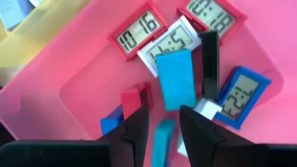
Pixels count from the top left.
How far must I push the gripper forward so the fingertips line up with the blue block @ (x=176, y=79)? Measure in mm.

43

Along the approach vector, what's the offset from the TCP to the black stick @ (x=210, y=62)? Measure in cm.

3.8

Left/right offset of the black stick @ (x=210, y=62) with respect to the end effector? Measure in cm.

right 4.4

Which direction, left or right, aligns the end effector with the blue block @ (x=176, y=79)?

right

